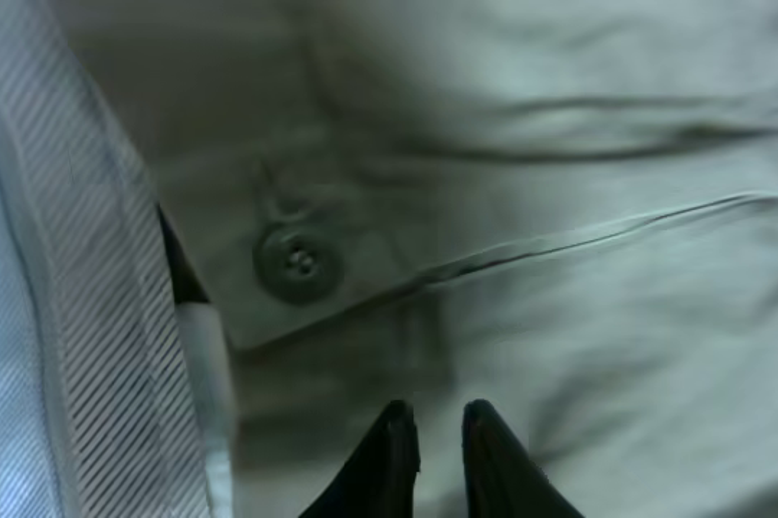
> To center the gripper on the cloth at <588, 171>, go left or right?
right
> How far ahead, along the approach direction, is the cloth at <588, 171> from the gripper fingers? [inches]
1.9 inches
